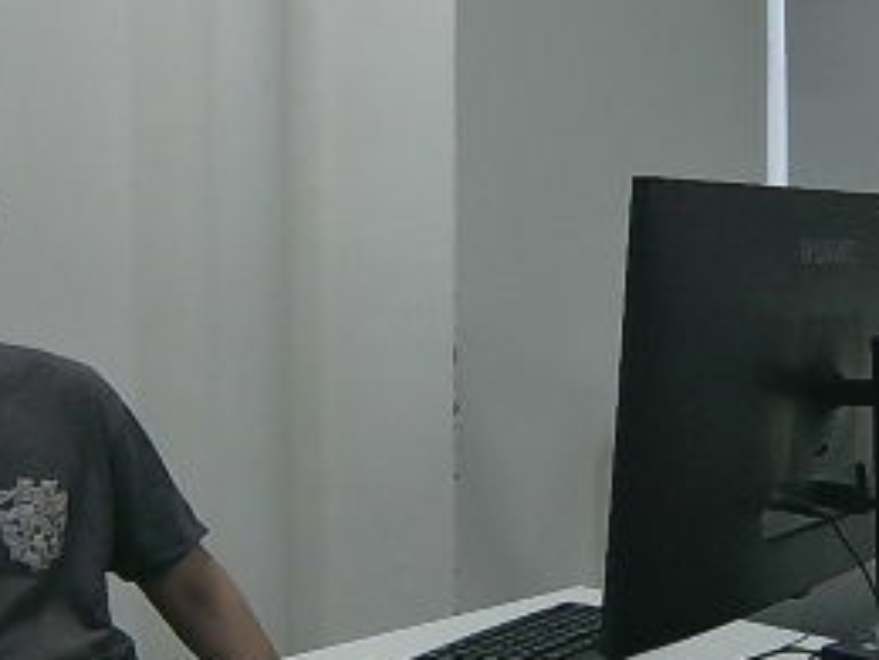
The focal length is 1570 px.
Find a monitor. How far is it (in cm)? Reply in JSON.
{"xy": [748, 492], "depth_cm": 114.6}
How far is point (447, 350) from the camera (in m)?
2.389
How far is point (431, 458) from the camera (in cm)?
242.0
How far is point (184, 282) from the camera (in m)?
2.619
